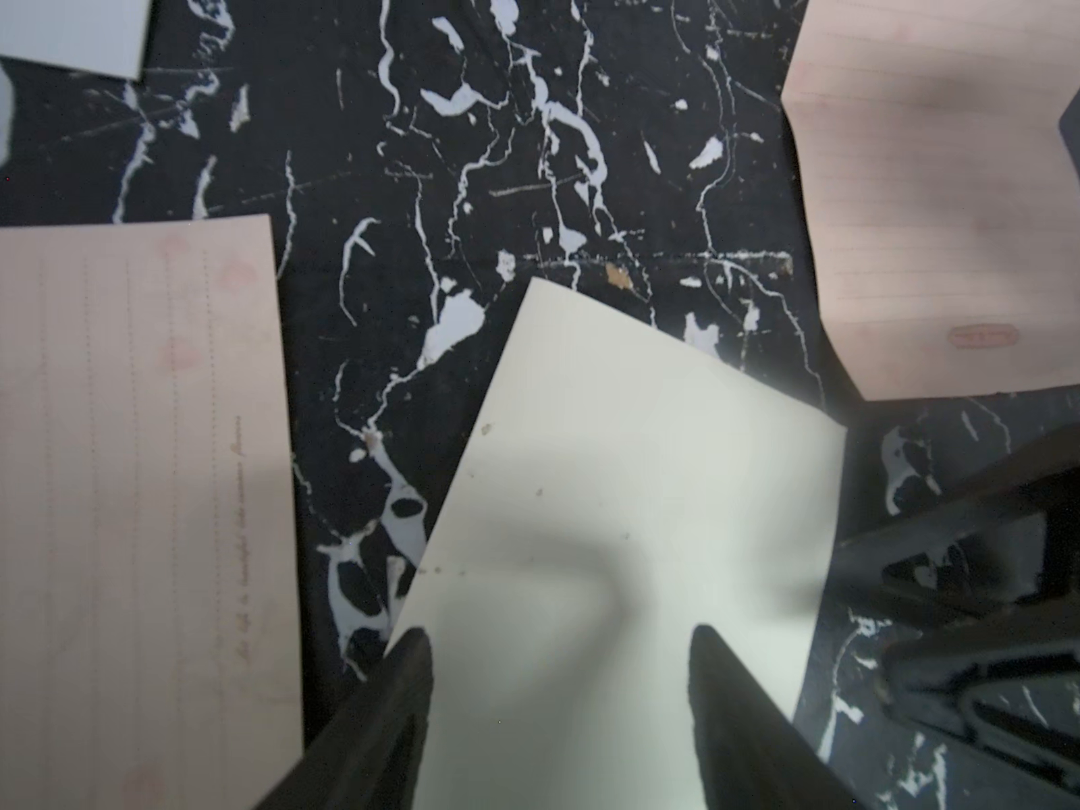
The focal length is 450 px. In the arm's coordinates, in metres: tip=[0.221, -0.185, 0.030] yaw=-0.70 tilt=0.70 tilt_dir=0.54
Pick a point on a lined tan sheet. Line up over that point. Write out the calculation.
Lined tan sheet: at (115, 676)
Going straight down, the gripper lands at: (553, 637)
Gap right in the picture ≈ -0.090 m
Gap up in the picture ≈ -0.004 m
Picture right, in the arm's axes = (cos(yaw), sin(yaw)) = (cos(-0.70), sin(-0.70)) = (0.765, -0.644)
Picture up, in the arm's axes = (-sin(yaw), cos(yaw)) = (0.644, 0.765)
Move = gap right × picture right + gap up × picture up = -0.090 × (0.765, -0.644) + (-0.004) × (0.644, 0.765) = (-0.071, 0.055) m
Goal = tip + move = (0.221, -0.185) + (-0.071, 0.055) = (0.150, -0.130) m
Length of the move = √((-0.071)² + 0.055²) = 0.090 m
Lined up before moving (within 0.02 m)? 0.090 ≥ 0.02, so no
